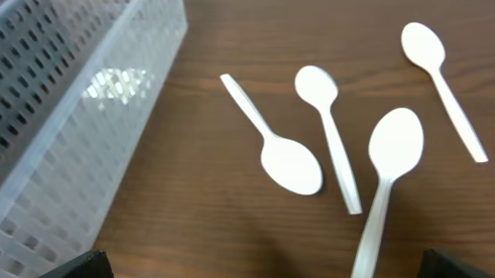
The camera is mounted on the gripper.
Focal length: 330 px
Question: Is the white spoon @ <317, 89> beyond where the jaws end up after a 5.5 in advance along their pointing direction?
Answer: yes

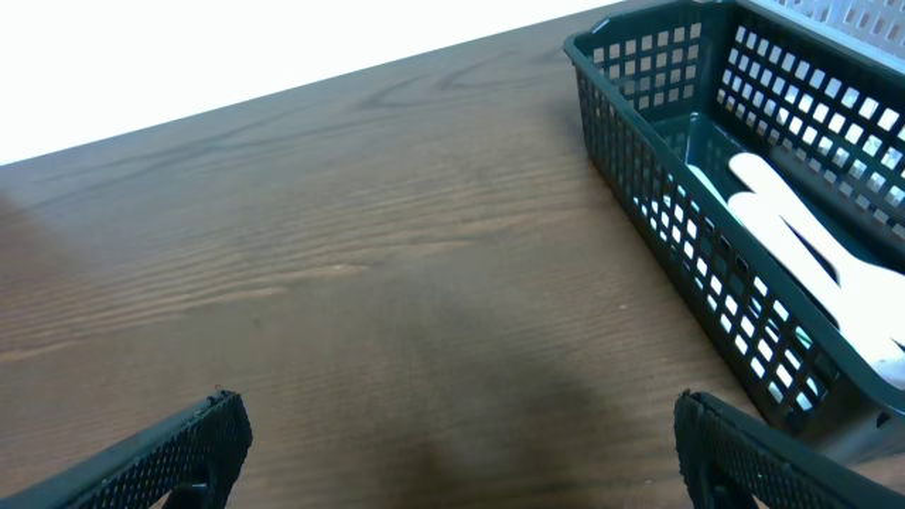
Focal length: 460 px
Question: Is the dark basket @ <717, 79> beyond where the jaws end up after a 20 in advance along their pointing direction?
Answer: no

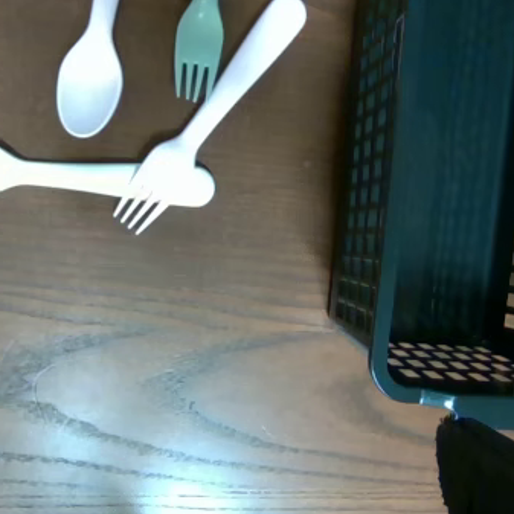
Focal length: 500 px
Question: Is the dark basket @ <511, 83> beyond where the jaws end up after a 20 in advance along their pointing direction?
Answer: no

